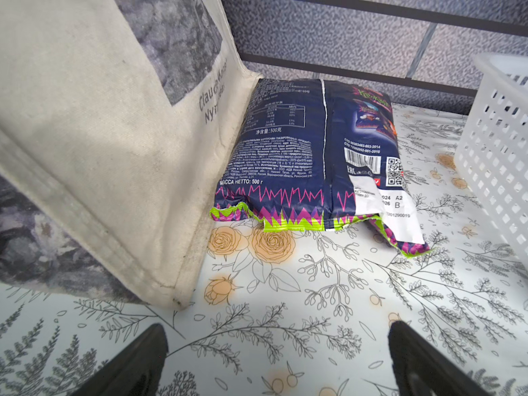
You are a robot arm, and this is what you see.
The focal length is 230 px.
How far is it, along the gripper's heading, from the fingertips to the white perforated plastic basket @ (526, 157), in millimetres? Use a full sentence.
Along the tool axis, the white perforated plastic basket @ (526, 157) sits beyond the tool tip by 120mm.

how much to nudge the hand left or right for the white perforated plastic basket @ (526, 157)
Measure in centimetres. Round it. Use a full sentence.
The sideways correction needed to align the end effector with the white perforated plastic basket @ (526, 157) is 21cm to the right.

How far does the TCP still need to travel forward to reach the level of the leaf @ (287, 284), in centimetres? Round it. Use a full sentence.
Along where the gripper points, the separation between its tips and the leaf @ (287, 284) is 7cm.

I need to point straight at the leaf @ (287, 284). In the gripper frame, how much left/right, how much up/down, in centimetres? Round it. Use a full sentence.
To line the gripper up with the leaf @ (287, 284) in its own frame, it should move 1cm to the right and 4cm down.

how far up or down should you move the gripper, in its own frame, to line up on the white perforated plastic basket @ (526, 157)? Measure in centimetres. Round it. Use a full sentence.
The up/down offset of the white perforated plastic basket @ (526, 157) from the tool axis, in the tool frame, is 3cm up.

